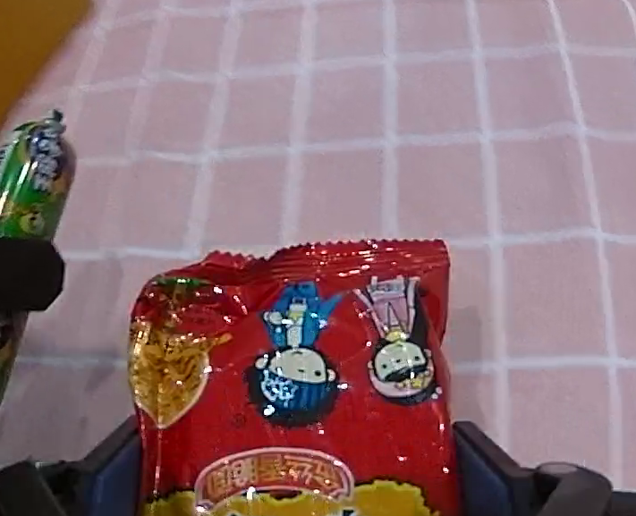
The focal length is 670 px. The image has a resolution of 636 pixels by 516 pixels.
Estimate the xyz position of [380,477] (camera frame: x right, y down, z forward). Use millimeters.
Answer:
(12, 40, 118)

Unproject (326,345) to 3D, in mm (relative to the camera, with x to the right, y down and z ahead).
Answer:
(2, 18, 136)

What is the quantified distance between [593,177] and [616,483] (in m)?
0.114

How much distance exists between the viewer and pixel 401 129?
0.266 m

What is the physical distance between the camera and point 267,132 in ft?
0.913

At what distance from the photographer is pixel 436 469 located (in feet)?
0.391

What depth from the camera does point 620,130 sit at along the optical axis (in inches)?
9.69

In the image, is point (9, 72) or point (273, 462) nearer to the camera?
point (273, 462)

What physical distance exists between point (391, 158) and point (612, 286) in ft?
0.321

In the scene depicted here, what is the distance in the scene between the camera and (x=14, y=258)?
157 millimetres

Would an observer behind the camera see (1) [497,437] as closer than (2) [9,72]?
Yes

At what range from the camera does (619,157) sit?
0.790 feet

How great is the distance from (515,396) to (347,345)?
9.8cm

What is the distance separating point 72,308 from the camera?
257 mm

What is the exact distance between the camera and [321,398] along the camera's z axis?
0.128 metres

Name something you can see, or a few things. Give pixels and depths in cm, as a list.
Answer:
- pink checked cloth (581, 49): 26.8 cm

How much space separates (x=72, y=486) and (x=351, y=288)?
0.073m

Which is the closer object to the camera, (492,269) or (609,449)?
(609,449)
